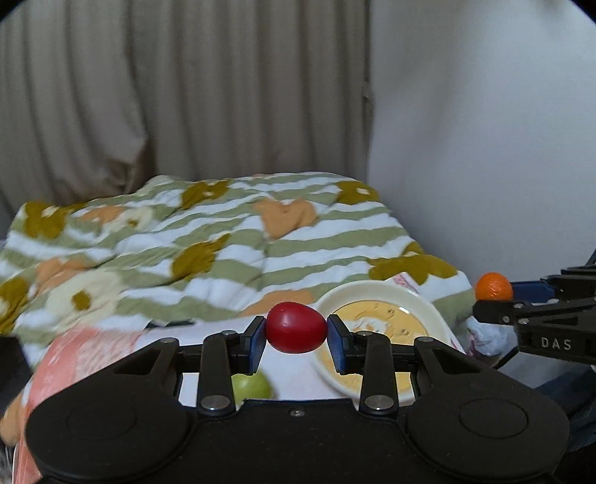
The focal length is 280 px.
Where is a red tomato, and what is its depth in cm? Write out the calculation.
Pixel: (296, 328)
Edges: (296, 302), (296, 353)
Apparent span = 353 - 302 = 51 px
Physical span: about 2.7 cm
Distance from the camera = focal length * physical span / apparent span = 280 * 2.7 / 51 = 14.8 cm
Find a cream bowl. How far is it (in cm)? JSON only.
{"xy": [428, 311], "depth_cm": 38.3}
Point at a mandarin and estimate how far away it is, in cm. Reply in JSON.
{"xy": [493, 287], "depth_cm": 17.9}
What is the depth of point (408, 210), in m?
1.136
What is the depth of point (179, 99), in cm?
106.3
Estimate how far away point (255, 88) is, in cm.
112.1
